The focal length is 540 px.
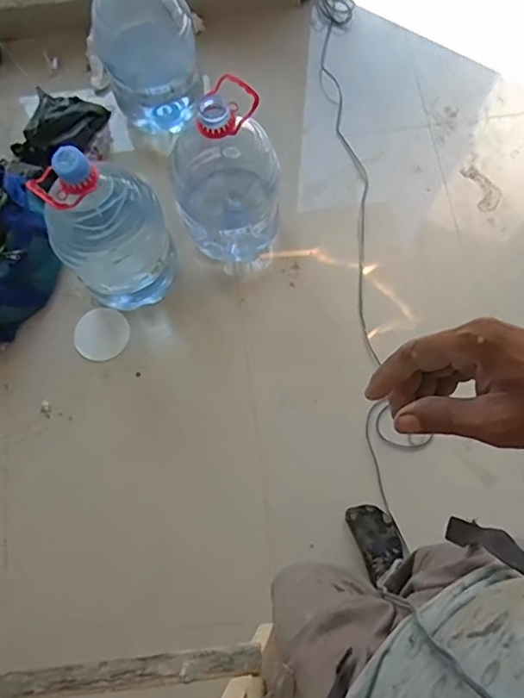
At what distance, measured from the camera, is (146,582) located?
1.246 m

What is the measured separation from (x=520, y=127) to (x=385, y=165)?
393 millimetres

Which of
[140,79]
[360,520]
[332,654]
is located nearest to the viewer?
[332,654]

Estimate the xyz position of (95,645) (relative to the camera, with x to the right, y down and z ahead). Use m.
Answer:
(-0.363, 0.646, 1.180)

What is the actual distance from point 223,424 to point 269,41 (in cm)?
129.5

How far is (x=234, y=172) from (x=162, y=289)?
0.350 m

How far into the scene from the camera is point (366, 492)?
4.090 ft

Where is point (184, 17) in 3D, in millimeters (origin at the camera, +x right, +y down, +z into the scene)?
(-182, -780, 1277)

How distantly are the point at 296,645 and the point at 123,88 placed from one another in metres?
1.318

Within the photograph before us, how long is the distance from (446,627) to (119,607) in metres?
1.025

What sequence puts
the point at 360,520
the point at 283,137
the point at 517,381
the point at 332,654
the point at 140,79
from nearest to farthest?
the point at 517,381, the point at 332,654, the point at 360,520, the point at 140,79, the point at 283,137

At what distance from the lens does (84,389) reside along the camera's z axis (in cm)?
133.6

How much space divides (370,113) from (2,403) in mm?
1259

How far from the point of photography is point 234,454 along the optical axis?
1283mm

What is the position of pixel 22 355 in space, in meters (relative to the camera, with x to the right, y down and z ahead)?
(-0.594, 0.016, 1.347)

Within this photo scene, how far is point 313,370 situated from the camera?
133.2 centimetres

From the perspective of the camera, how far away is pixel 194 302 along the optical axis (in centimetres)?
140.7

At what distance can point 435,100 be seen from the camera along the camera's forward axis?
1581 mm

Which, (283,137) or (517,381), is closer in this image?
(517,381)

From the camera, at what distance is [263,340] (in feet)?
4.422

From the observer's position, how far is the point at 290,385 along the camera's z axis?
1.312 m

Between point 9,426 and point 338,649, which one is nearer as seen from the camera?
point 338,649

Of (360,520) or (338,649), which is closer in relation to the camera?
(338,649)
